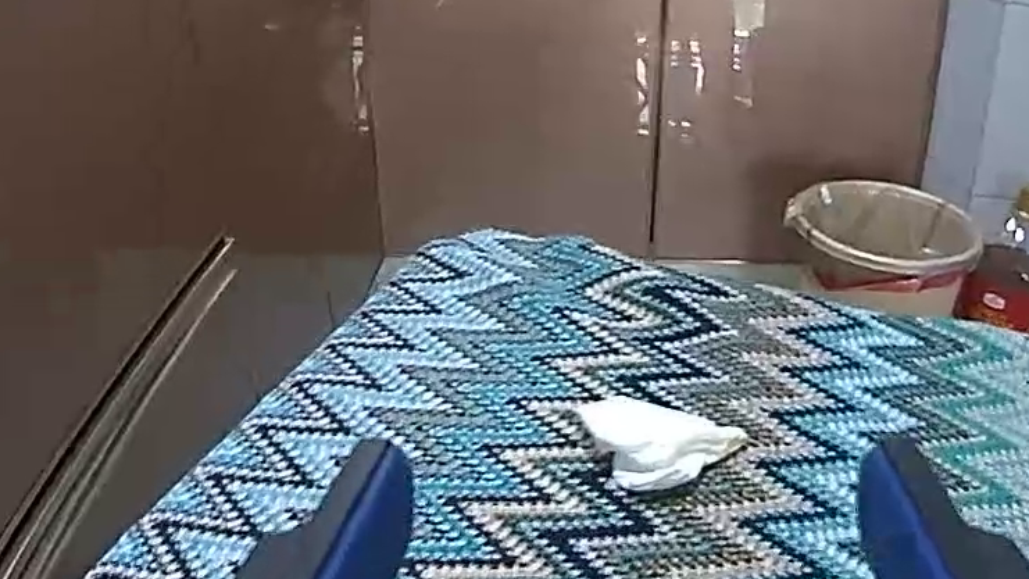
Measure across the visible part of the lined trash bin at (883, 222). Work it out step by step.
Actual size ≈ 26.0 cm
Edges: (784, 221), (971, 266)
Size in the image = √((971 − 784)² + (266 − 221)²) = 192 px
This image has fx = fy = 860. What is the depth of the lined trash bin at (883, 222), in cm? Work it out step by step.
Depth = focal length × actual size / size in the image = 860 × 26.0 / 192 = 116.5 cm
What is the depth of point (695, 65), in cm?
128.7
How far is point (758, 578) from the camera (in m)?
0.352
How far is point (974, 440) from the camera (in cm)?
43.6
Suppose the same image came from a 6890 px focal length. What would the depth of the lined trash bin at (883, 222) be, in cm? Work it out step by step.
Depth = focal length × actual size / size in the image = 6890 × 26.0 / 192 = 933.0 cm
